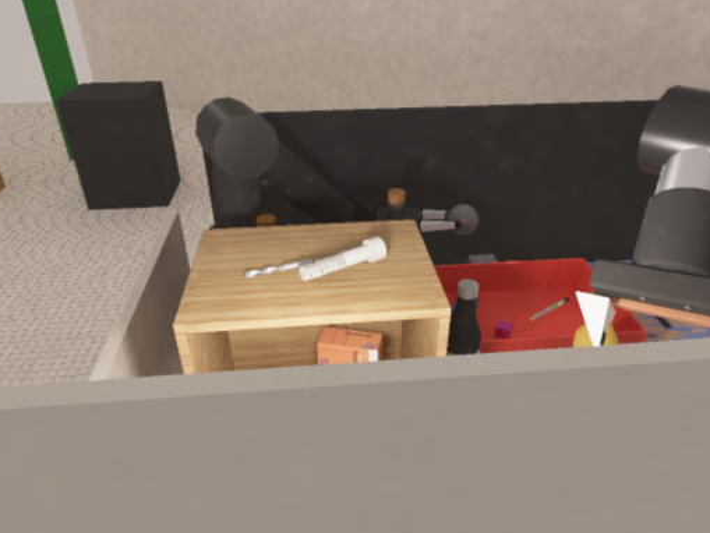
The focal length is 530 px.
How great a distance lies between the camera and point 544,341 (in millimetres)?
945

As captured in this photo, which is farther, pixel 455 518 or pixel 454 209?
pixel 454 209

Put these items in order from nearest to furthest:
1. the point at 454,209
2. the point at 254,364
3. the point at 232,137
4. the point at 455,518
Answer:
1. the point at 455,518
2. the point at 232,137
3. the point at 254,364
4. the point at 454,209

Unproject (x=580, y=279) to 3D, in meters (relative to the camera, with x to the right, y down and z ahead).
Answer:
(0.498, 0.029, 1.177)

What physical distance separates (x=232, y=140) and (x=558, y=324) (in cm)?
73.2

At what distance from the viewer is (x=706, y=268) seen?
0.446 metres

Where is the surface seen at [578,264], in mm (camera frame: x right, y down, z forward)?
(492, -5, 1176)

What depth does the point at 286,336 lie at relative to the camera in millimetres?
912

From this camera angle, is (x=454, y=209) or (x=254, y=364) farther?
(x=454, y=209)

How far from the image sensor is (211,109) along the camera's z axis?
2.902 ft

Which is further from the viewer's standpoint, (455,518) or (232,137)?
(232,137)

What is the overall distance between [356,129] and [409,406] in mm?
1051

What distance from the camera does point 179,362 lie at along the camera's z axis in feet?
3.555

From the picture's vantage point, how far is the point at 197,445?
1.147 feet

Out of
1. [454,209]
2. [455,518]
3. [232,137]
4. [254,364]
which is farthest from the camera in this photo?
[454,209]

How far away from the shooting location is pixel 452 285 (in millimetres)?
1176

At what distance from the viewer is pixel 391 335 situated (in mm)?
931

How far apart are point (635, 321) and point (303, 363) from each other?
613 millimetres

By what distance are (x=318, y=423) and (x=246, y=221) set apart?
638 millimetres

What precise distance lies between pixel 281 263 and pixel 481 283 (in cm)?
60.4

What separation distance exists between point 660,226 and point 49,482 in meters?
0.519

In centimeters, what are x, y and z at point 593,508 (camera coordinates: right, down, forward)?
(19.2, 19.5, 43.0)

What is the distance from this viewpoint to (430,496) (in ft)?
1.316
